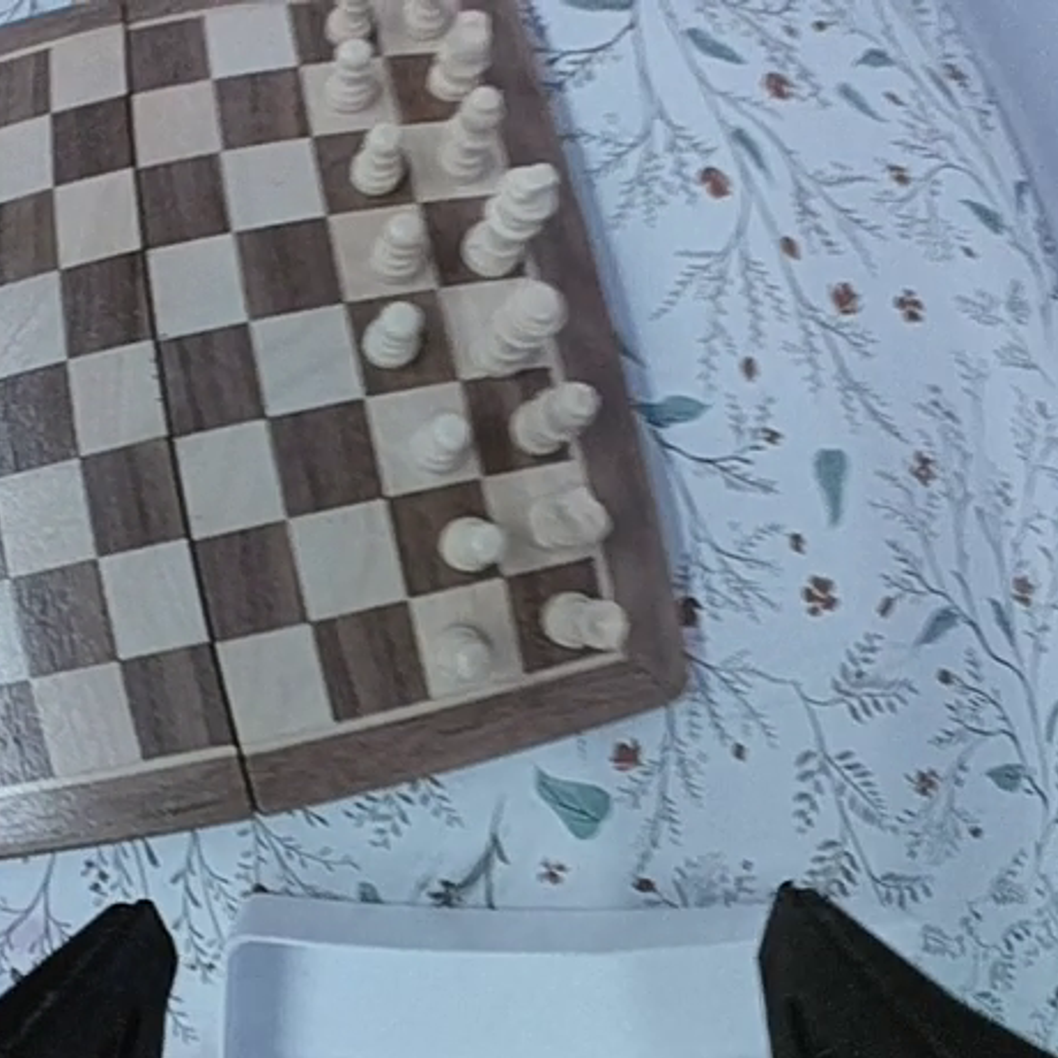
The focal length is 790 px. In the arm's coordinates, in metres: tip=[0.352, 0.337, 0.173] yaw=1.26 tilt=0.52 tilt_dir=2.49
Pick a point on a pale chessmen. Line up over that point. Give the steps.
Pale chessmen: pixel (578, 622)
Going straight down, the gripper lands at: (372, 748)
Gap right in the image ≈ 0.054 m
Gap up in the image ≈ 0.037 m
Image right, in the arm's axes = (cos(yaw), sin(yaw)) = (cos(1.26), sin(1.26)) = (0.306, 0.952)
Image up, in the arm's axes = (-sin(yaw), cos(yaw)) = (-0.952, 0.306)
Move = gap right × image right + gap up × image up = 0.054 × (0.306, 0.952) + 0.037 × (-0.952, 0.306) = (-0.019, 0.063) m
Goal = tip + move = (0.352, 0.337) + (-0.019, 0.063) = (0.333, 0.400) m
Distance to move = √((-0.019)² + 0.063²) = 0.066 m
Lined up to begin with (within 0.02 m)? 0.066 ≥ 0.02, so no
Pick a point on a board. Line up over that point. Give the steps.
Board: pixel (159, 516)
Going straight down, the gripper lands at: (372, 748)
Gap right in the image ≈ -0.061 m
Gap up in the image ≈ 0.070 m
Image right, in the arm's axes = (cos(yaw), sin(yaw)) = (cos(1.26), sin(1.26)) = (0.306, 0.952)
Image up, in the arm's axes = (-sin(yaw), cos(yaw)) = (-0.952, 0.306)
Move = gap right × image right + gap up × image up = -0.061 × (0.306, 0.952) + 0.070 × (-0.952, 0.306) = (-0.085, -0.037) m
Goal = tip + move = (0.352, 0.337) + (-0.085, -0.037) = (0.267, 0.300) m
Distance to move = √((-0.085)² + (-0.037)²) = 0.093 m
Lined up to begin with (within 0.02 m)? 0.093 ≥ 0.02, so no
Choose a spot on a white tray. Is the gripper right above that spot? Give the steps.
White tray: pixel (353, 1001)
Going straight down, the gripper lands at: (372, 748)
Gap right in the image ≈ -0.010 m
Gap up in the image ≈ -0.100 m
Image right, in the arm's axes = (cos(yaw), sin(yaw)) = (cos(1.26), sin(1.26)) = (0.306, 0.952)
Image up, in the arm's axes = (-sin(yaw), cos(yaw)) = (-0.952, 0.306)
Move = gap right × image right + gap up × image up = -0.010 × (0.306, 0.952) + (-0.100) × (-0.952, 0.306) = (0.092, -0.040) m
Goal = tip + move = (0.352, 0.337) + (0.092, -0.040) = (0.444, 0.297) m
Distance to move = √(0.092² + (-0.040)²) = 0.100 m
Lined up (within 0.02 m)? 0.100 ≥ 0.02, so no
